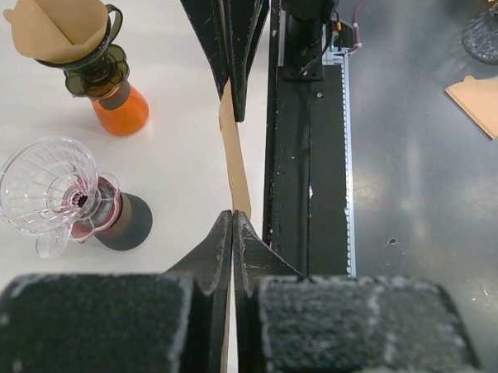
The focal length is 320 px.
[request] Determine how far the end effector tips are from the brown coffee filter at (58,21). Roughly is fine. Write numbers in words.
[reply] sixteen inches
